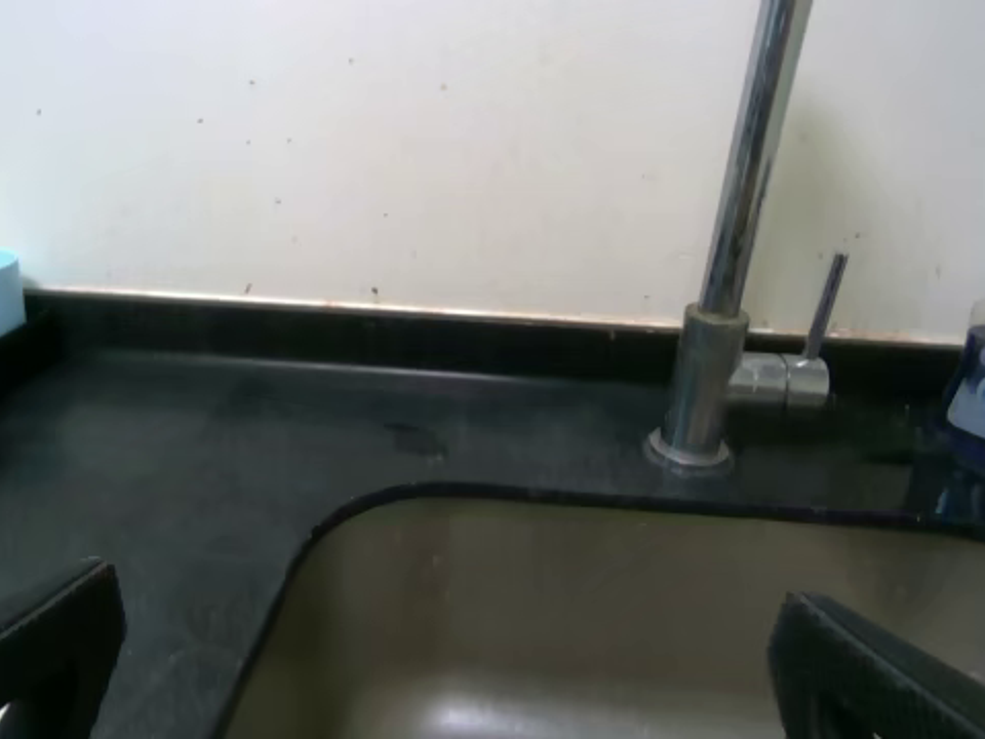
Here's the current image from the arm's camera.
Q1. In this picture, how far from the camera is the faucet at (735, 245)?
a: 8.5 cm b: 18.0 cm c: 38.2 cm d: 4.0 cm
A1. c

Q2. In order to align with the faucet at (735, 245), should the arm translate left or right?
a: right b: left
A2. a

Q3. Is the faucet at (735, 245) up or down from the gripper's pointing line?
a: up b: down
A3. b

